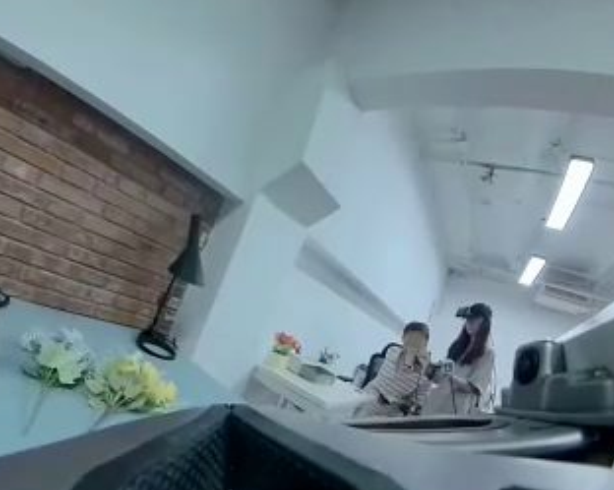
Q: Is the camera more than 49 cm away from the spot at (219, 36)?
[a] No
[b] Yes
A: b
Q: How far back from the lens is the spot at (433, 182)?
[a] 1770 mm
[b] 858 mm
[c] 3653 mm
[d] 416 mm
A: c
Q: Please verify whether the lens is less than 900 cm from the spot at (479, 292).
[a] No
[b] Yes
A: b
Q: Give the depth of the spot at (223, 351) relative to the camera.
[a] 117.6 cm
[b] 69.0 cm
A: a
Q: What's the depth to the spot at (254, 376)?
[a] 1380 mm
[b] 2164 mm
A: a
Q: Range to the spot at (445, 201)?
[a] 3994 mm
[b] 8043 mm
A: a
